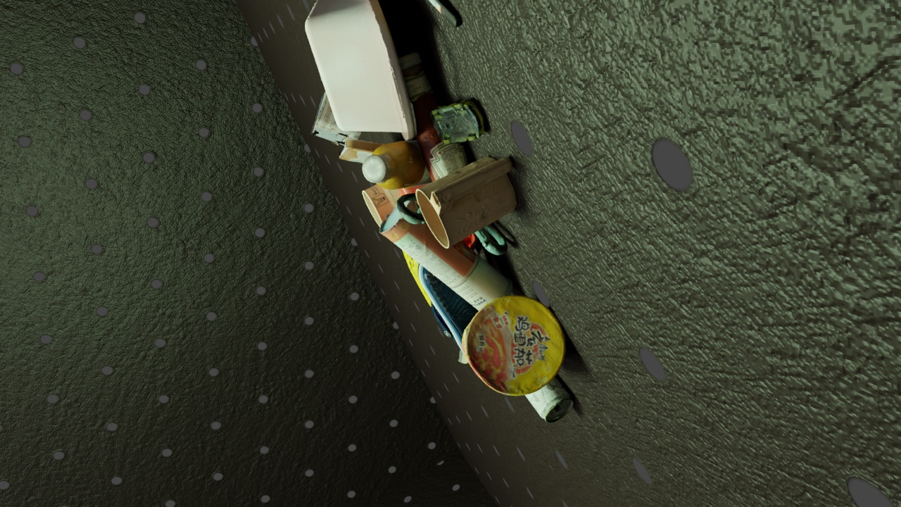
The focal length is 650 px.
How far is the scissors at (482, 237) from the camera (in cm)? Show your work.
Edge pixels: (392, 214), (515, 243)
Actual size parallel to the image plane ≈ 17.9 cm
Apparent size = √((515 - 392)² + (243 - 214)²) = 126 px
Depth = focal length · actual size / apparent size = 650 · 17.9 / 126 = 92.3 cm
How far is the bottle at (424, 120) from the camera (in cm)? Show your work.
Edge pixels: (408, 54), (451, 173)
Actual size parallel to the image plane ≈ 17.4 cm
Apparent size = √((451 - 408)² + (173 - 54)²) = 127 px
Depth = focal length · actual size / apparent size = 650 · 17.4 / 127 = 89.1 cm
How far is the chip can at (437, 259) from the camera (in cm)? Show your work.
Edge pixels: (390, 213), (498, 298)
Actual size parallel to the image plane ≈ 20.8 cm
Apparent size = √((498 - 390)² + (298 - 213)²) = 137 px
Depth = focal length · actual size / apparent size = 650 · 20.8 / 137 = 98.7 cm
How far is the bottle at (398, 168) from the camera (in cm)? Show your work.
Edge pixels: (361, 167), (426, 167)
Actual size parallel to the image plane ≈ 9.3 cm
Apparent size = 426 - 361 = 65 px
Depth = focal length · actual size / apparent size = 650 · 9.3 / 65 = 93.0 cm
